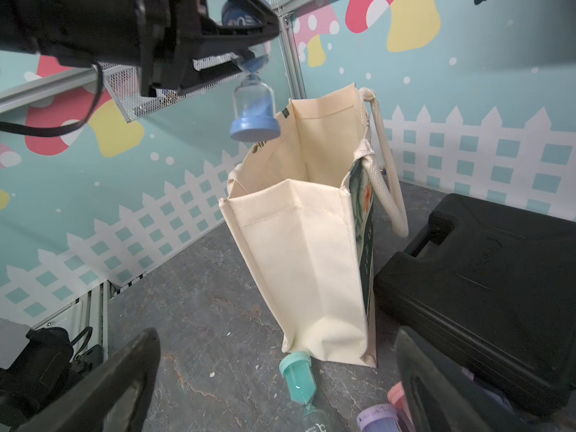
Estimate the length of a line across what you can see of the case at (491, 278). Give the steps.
True size: about 20.3 cm
Opposite edges: (469, 369), (510, 207)
Size in pixels = sqrt((510 - 469)^2 + (369 - 207)^2) = 167 px
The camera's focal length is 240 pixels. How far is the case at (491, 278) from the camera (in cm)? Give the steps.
Depth = focal length * true size / size in pixels = 240 * 20.3 / 167 = 29.2 cm
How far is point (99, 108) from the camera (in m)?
0.540
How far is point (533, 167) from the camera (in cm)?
43.1
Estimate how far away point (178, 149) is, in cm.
66.6
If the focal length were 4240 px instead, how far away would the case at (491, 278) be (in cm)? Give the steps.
Depth = focal length * true size / size in pixels = 4240 * 20.3 / 167 = 515.4 cm
